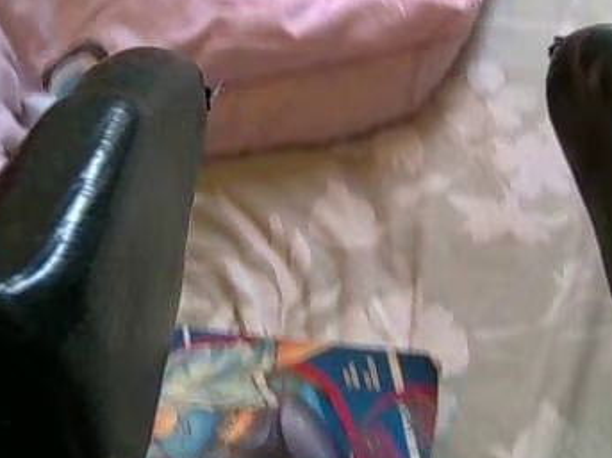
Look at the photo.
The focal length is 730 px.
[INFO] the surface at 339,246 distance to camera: 44.4 cm
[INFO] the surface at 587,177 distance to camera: 8.7 cm
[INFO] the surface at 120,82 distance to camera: 7.5 cm
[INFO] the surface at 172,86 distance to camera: 8.2 cm
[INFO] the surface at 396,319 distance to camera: 41.0 cm
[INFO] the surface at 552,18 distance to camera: 52.7 cm
